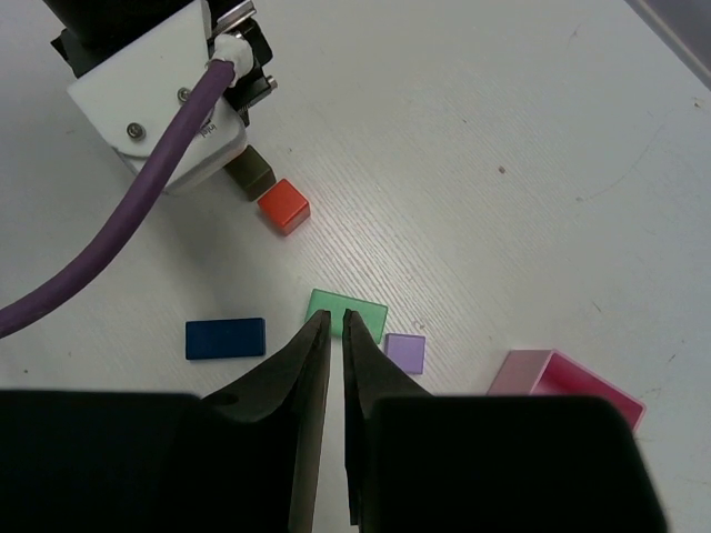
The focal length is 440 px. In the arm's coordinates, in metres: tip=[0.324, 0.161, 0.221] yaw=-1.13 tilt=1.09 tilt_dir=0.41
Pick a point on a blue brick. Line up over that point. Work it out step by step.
Blue brick: at (226, 338)
Spot straight below the gripper: (337, 321)
Gap right in the image ≈ -0.082 m
Gap up in the image ≈ 0.003 m
Image right, in the arm's axes = (cos(yaw), sin(yaw)) = (cos(-1.13), sin(-1.13)) = (0.427, -0.904)
Image up, in the arm's axes = (-sin(yaw), cos(yaw)) = (0.904, 0.427)
Move = gap right × image right + gap up × image up = -0.082 × (0.427, -0.904) + 0.003 × (0.904, 0.427) = (-0.032, 0.075) m
Target = tip + move = (0.324, 0.161) + (-0.032, 0.075) = (0.292, 0.236) m
Length of the move = √((-0.032)² + 0.075²) = 0.082 m
Already lined up (within 0.02 m)? 0.082 ≥ 0.02, so no
